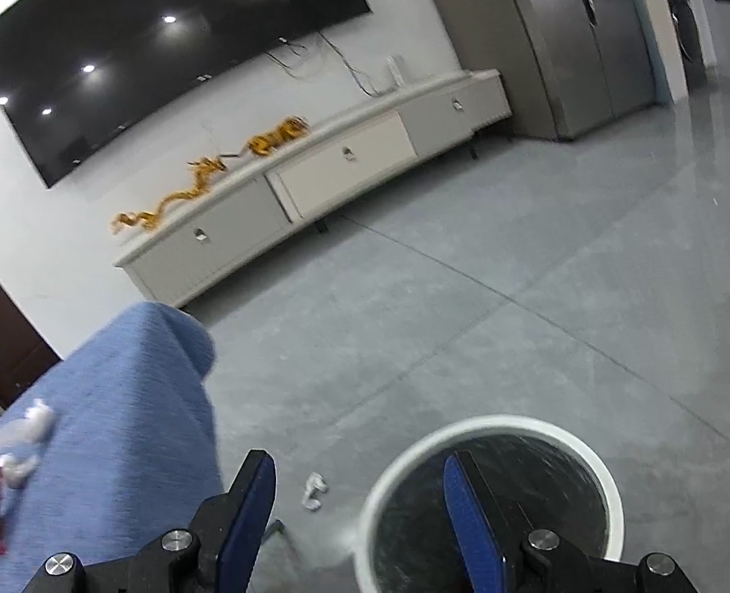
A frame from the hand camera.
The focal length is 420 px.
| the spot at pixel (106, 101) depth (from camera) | 127.6cm |
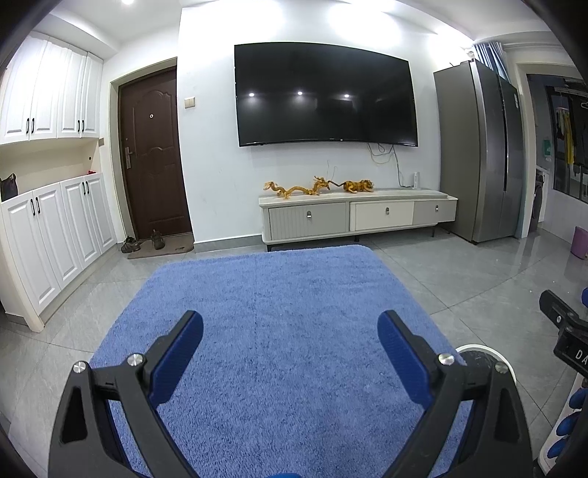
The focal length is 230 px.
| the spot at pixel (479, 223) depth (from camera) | 150.4cm |
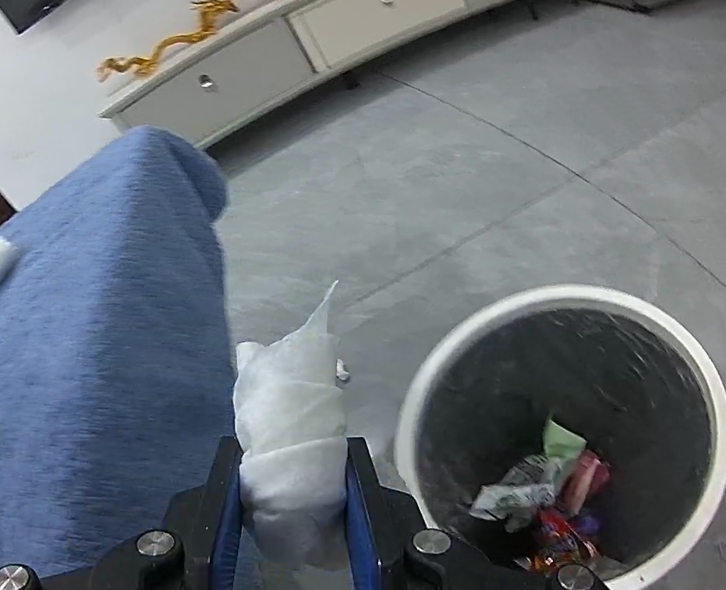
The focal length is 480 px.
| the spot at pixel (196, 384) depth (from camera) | 25.7cm |
